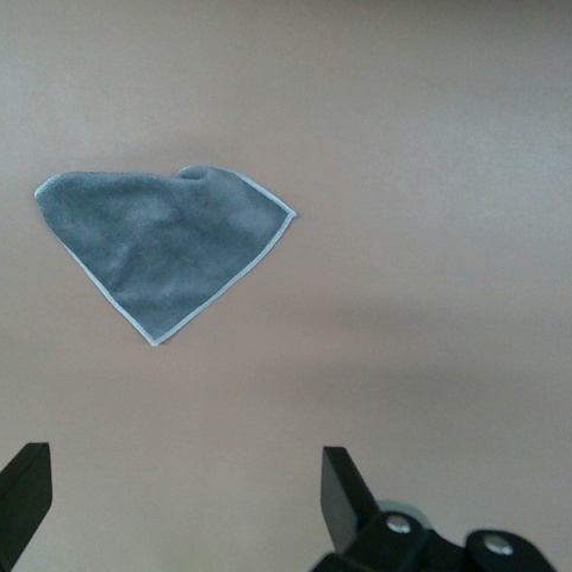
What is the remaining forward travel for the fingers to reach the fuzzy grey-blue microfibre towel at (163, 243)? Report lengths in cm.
~39.8 cm
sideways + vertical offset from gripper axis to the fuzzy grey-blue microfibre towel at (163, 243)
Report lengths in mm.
left by 54 mm, then up by 67 mm
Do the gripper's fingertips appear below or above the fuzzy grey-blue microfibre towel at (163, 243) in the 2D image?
below
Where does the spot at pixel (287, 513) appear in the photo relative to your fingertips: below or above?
below
